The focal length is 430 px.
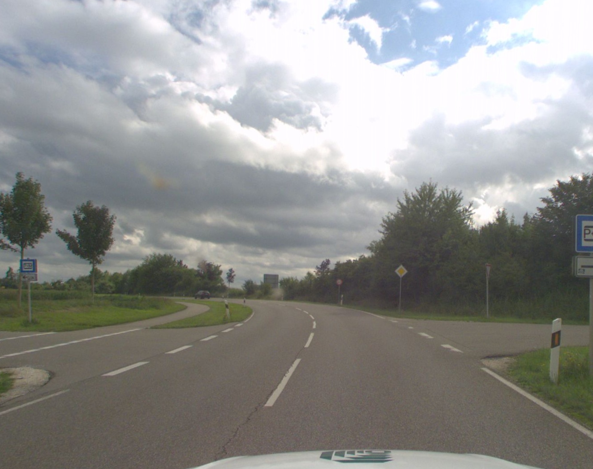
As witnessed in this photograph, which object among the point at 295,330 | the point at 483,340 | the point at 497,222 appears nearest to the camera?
the point at 483,340

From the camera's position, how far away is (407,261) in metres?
31.1

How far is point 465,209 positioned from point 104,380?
29351 millimetres

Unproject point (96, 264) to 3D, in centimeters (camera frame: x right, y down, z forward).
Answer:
(-1342, 218, 3184)

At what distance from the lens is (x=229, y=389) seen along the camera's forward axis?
6622 millimetres

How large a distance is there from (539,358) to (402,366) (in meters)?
3.08

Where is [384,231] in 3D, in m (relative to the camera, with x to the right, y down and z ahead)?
(6.86, -0.19, 32.87)

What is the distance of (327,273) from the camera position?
61.1 meters

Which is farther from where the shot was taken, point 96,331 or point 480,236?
point 480,236

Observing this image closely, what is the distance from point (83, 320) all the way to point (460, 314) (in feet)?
66.3

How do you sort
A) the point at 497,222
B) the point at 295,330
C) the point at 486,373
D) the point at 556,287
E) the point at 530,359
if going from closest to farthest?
1. the point at 486,373
2. the point at 530,359
3. the point at 295,330
4. the point at 556,287
5. the point at 497,222

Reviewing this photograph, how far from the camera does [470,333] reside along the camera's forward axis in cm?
1351

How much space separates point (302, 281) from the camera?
223 ft

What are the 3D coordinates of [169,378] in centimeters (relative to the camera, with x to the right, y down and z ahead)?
(-220, 255, 786)

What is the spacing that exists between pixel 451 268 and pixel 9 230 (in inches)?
965

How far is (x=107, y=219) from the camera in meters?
31.3

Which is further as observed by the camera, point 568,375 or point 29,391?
point 29,391

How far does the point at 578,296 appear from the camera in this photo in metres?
22.1

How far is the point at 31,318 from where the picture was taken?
20515 millimetres

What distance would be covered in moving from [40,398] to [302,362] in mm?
4411

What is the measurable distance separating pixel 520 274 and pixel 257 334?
16.7 metres

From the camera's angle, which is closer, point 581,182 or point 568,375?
point 568,375

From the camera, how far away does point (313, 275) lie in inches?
2590
